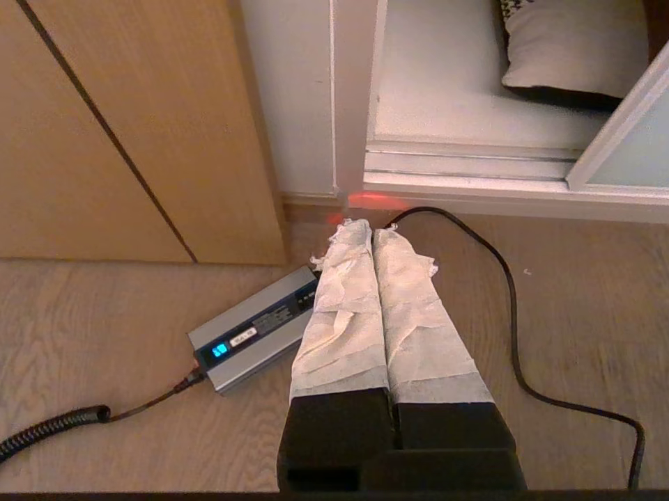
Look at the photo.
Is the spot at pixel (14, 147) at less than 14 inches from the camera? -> no
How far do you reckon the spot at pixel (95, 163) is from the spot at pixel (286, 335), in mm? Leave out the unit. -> 353
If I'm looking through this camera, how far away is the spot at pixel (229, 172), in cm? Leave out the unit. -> 54.5
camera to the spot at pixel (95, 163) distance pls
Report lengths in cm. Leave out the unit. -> 52.8
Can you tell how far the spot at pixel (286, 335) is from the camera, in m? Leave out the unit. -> 0.690
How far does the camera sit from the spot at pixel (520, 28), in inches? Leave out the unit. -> 32.5
